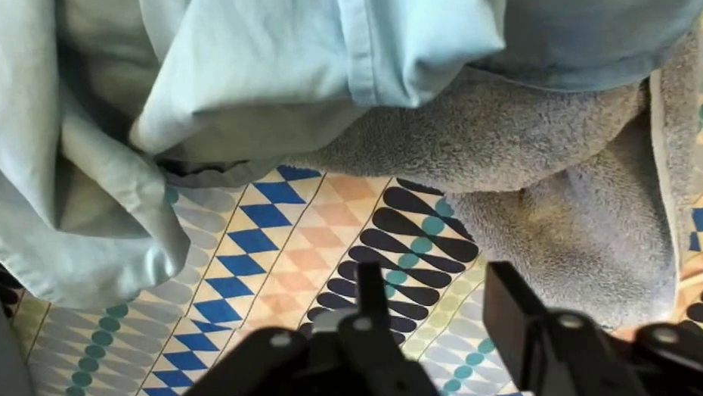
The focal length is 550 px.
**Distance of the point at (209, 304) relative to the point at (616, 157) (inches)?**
They're about 13.0in apart.

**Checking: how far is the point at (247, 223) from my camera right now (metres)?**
Roughly 0.423m from the viewpoint.

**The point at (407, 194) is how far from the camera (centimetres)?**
About 41.8cm from the camera.

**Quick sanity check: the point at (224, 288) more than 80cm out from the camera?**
no

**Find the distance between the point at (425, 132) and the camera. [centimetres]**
It's about 32.3cm away.

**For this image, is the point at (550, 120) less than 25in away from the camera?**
yes

